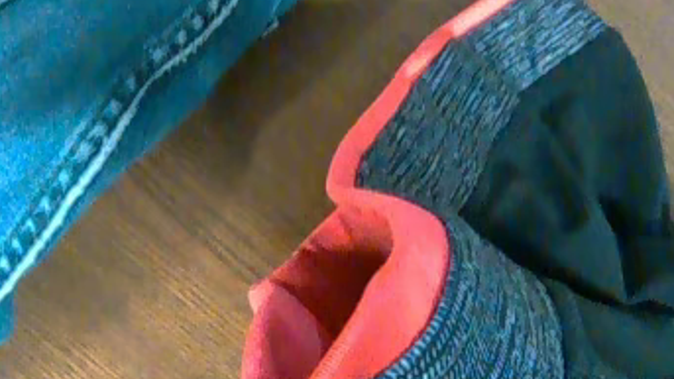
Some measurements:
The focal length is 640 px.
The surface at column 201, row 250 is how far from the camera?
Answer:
Estimated at 0.254 meters.
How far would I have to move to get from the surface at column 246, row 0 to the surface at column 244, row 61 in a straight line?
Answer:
Approximately 0.061 meters.
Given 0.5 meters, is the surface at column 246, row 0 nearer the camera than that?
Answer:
yes
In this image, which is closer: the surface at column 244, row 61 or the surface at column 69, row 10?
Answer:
It looks like the surface at column 69, row 10 is nearer.
